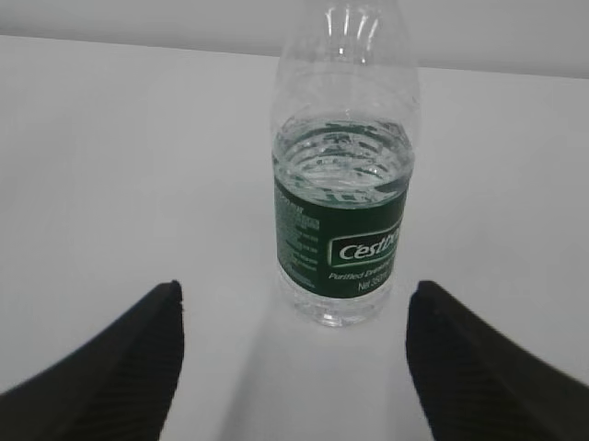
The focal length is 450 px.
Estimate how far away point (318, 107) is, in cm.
16.5
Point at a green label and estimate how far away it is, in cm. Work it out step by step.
Location: (336, 252)
Endpoints: (277, 236), (396, 247)
Size in pixels = sqrt((396 - 277)**2 + (247 - 236)**2) = 120 px
Physical size ~ 5.3 cm
Depth = focal length * physical size / size in pixels = 450 * 5.3 / 120 = 19.9 cm
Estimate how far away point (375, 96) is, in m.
0.417
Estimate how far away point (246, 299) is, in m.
0.239
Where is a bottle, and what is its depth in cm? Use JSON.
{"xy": [344, 119], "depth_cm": 16.3}
